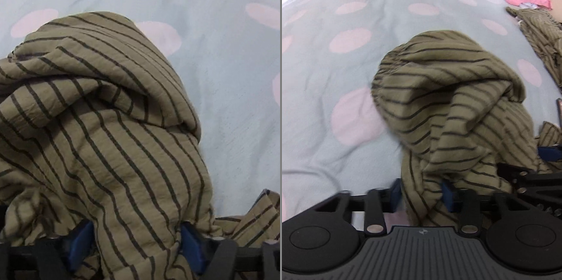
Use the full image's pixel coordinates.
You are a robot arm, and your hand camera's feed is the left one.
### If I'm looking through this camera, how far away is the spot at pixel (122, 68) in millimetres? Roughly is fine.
Maybe 123 millimetres.

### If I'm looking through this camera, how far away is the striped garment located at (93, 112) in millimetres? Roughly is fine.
Maybe 120 millimetres.

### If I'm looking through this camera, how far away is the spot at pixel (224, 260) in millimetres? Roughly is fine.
Maybe 69 millimetres.

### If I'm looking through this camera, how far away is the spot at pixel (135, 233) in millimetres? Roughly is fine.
Maybe 106 millimetres.

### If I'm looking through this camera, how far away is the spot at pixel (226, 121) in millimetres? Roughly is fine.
Maybe 188 millimetres.

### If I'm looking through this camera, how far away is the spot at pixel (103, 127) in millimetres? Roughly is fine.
Maybe 120 millimetres.

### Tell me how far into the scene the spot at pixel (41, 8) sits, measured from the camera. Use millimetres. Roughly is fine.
291 millimetres or so.

